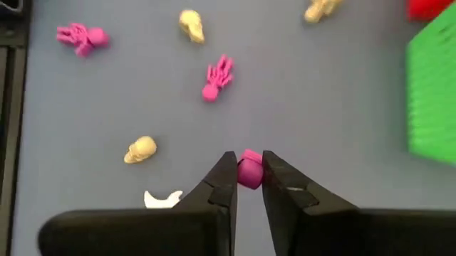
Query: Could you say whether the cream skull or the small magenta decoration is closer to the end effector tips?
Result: The small magenta decoration
